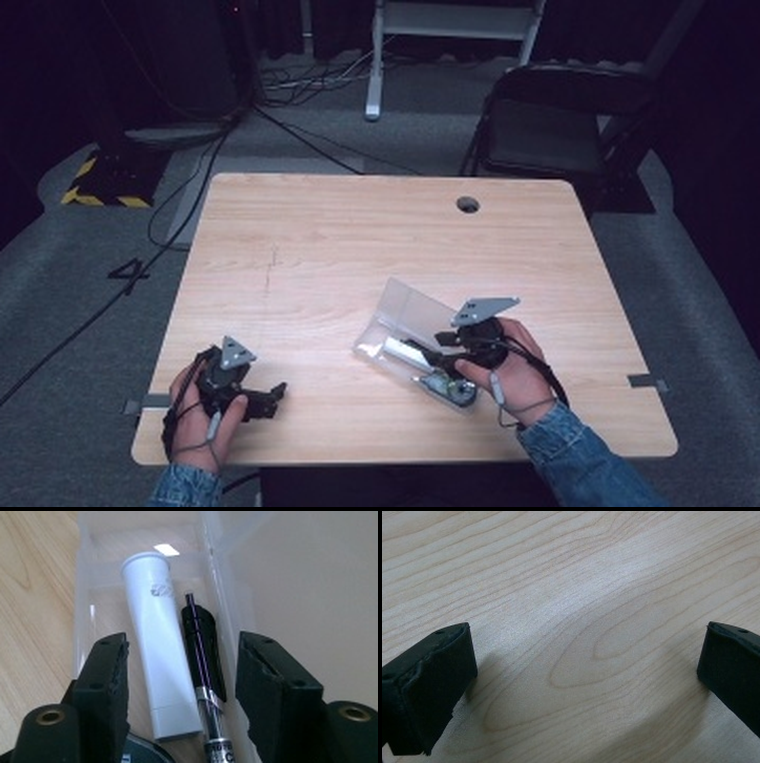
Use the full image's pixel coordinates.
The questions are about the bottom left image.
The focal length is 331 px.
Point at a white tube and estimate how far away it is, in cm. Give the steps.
Pixel: (161, 642)
Opposite edges: (142, 554), (178, 735)
Size in the image = sqrt((178 - 142)^2 + (735 - 554)^2) = 185 px
True size: about 8.7 cm
Distance = focal length * true size / size in the image = 331 * 8.7 / 185 = 15.6 cm
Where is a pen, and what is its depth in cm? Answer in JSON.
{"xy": [202, 659], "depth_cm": 15.6}
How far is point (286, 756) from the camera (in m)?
0.075
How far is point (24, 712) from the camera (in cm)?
16.1
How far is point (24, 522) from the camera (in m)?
0.216
